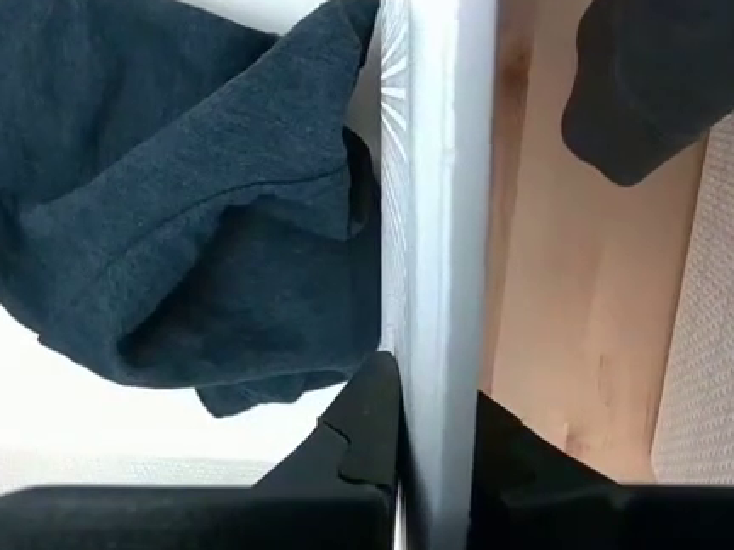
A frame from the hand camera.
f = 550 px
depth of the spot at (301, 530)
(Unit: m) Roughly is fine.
Maybe 0.03 m.
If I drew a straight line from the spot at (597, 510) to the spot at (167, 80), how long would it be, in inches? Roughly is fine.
About 8 in.
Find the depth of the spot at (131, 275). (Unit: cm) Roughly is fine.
I'd estimate 18 cm.
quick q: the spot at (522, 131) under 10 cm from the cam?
No.
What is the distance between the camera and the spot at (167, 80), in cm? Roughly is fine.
Its depth is about 20 cm.
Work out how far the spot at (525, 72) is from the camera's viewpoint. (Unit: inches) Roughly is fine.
That's 9 in.
